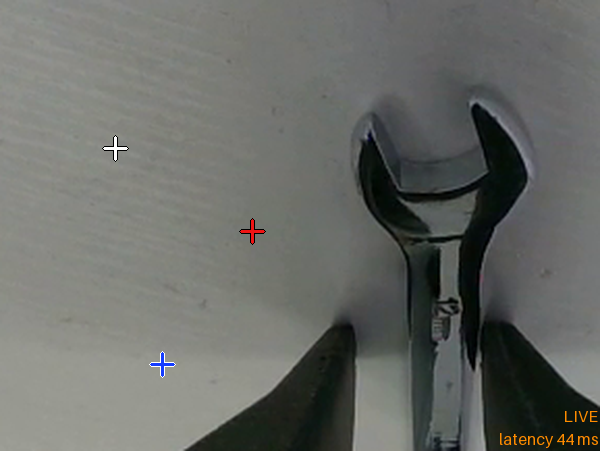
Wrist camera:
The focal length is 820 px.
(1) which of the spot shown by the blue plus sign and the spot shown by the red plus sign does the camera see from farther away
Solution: The spot shown by the blue plus sign.
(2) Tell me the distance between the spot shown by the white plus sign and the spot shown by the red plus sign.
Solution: About 24 mm.
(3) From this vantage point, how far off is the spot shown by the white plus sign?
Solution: About 116 mm.
